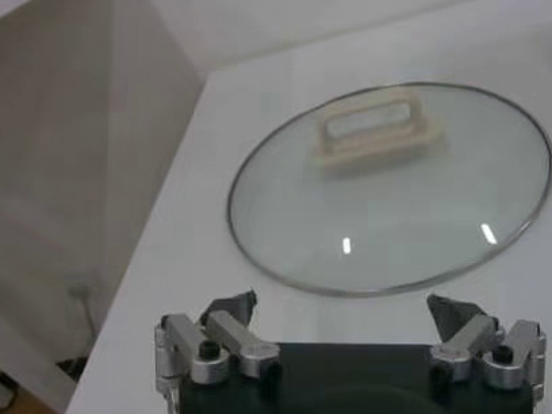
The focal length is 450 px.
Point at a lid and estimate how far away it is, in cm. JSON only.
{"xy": [393, 188], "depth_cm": 37.0}
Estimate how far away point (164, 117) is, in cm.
76.0
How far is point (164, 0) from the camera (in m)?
0.64
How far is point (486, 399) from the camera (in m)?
0.13
